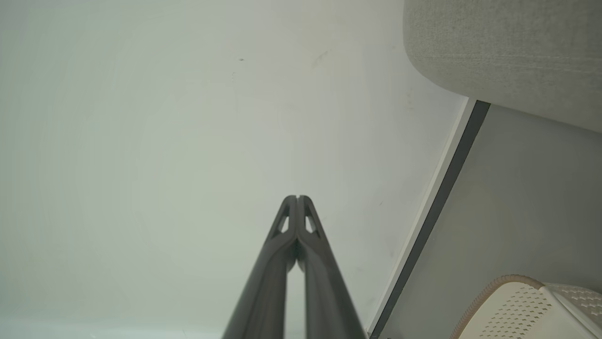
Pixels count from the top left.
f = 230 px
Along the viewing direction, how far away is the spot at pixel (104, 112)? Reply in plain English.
Relative to the camera, the spot at pixel (104, 112) sits at a depth of 49.9 centimetres.
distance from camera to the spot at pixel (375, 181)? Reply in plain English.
From where the picture was taken, the spot at pixel (375, 181) is about 61.5 centimetres away.
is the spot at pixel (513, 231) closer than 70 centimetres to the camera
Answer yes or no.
yes
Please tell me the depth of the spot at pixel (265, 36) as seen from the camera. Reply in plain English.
From the viewpoint of this photo, the spot at pixel (265, 36) is 45.0 centimetres away.
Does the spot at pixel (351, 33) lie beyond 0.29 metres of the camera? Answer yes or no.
yes
